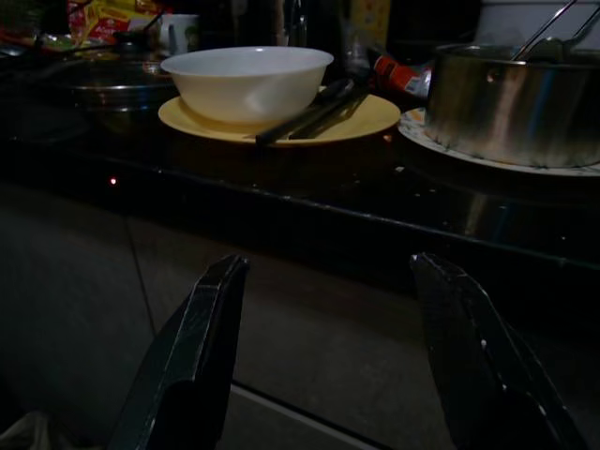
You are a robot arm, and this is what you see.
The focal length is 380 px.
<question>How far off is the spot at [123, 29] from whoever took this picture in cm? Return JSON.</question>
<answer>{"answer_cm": 63.8}</answer>
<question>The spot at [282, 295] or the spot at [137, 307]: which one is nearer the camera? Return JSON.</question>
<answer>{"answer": "spot at [282, 295]"}</answer>
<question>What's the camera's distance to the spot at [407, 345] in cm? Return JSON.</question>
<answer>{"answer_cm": 25.4}</answer>
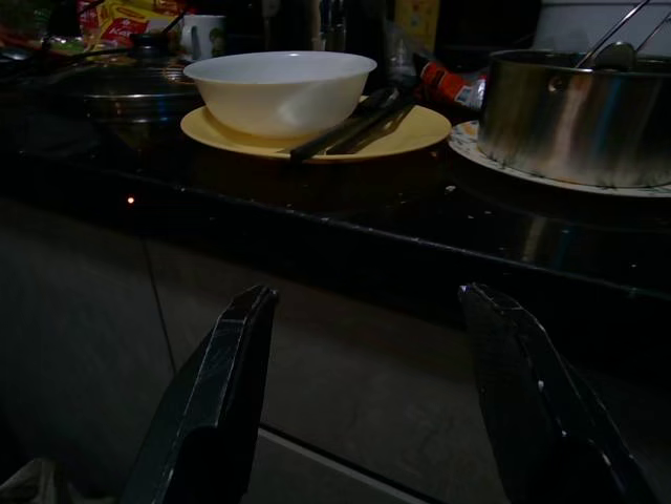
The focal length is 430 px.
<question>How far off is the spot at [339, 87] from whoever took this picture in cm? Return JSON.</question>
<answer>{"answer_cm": 30.2}</answer>
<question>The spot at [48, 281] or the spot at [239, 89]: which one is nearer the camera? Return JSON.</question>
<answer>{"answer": "spot at [239, 89]"}</answer>
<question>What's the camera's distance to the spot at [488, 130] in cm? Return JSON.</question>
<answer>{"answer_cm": 29.6}</answer>
